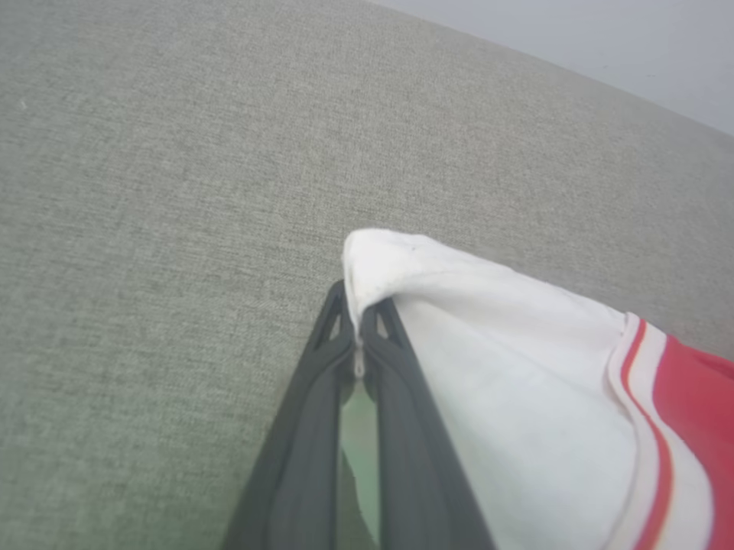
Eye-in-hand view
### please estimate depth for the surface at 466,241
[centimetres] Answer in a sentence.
From where the picture was taken, the surface at 466,241 is about 16.8 centimetres away.

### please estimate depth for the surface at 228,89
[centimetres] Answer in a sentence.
From where the picture was taken, the surface at 228,89 is about 18.5 centimetres away.

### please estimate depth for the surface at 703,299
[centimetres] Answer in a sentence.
From where the picture was taken, the surface at 703,299 is about 19.0 centimetres away.

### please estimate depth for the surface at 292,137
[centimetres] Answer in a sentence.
From where the picture was taken, the surface at 292,137 is about 17.6 centimetres away.

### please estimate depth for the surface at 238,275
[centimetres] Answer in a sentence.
From where the picture was taken, the surface at 238,275 is about 13.5 centimetres away.

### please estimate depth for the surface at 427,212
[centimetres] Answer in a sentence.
From where the picture was taken, the surface at 427,212 is about 17.1 centimetres away.

